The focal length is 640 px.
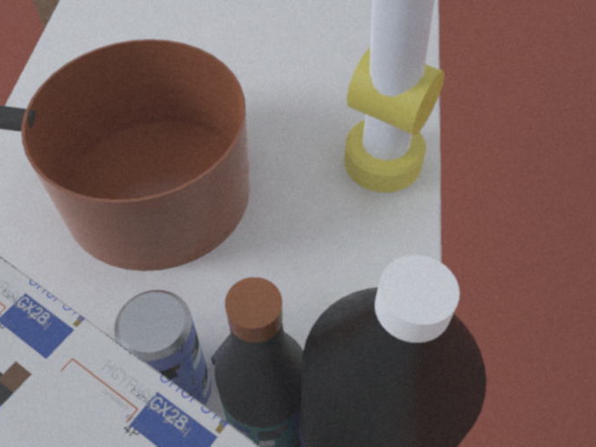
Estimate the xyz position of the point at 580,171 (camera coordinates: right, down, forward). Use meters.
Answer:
(0.752, -0.138, 1.729)

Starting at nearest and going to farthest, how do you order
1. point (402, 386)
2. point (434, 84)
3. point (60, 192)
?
point (402, 386) → point (60, 192) → point (434, 84)

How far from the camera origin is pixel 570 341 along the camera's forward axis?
1.452m

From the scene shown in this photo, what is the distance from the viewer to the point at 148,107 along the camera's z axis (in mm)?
691

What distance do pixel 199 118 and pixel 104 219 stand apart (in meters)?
0.204

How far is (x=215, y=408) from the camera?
53.2cm

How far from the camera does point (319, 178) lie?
0.671m

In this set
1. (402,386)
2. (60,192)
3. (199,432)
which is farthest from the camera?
(60,192)

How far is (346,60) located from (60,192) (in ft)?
1.305

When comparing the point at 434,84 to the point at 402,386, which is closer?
the point at 402,386

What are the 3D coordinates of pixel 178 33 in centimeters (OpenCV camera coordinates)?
(-15.1, -24.1, 80.3)

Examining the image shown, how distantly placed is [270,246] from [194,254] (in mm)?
74

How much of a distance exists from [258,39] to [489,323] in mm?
953

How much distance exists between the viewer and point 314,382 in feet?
0.971

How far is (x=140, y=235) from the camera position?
1.814 ft

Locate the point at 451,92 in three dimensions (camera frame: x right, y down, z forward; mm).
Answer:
(452, -385, 1897)

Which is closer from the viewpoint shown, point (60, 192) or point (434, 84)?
point (60, 192)

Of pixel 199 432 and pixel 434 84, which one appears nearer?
pixel 199 432

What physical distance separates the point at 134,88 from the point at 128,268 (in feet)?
0.641

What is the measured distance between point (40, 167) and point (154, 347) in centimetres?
25.2

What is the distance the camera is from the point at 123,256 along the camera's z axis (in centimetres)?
58.5

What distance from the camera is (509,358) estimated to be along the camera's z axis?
1427 millimetres

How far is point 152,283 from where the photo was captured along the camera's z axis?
23.57 inches
